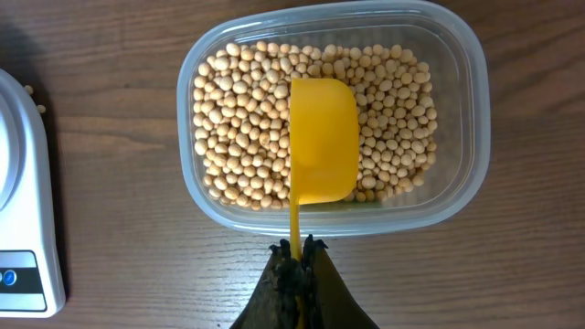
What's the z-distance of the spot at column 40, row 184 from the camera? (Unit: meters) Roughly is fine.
The camera is 0.24m from the spot at column 40, row 184.

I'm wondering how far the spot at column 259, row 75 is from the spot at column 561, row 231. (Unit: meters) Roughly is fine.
About 0.23m apart.

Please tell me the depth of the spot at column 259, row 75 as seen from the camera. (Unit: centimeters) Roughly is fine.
17cm or so.

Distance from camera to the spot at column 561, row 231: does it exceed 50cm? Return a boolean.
false

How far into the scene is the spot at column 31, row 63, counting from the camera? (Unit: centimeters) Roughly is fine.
Roughly 25cm from the viewpoint.

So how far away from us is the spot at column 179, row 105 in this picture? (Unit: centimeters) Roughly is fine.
Estimated at 16cm.

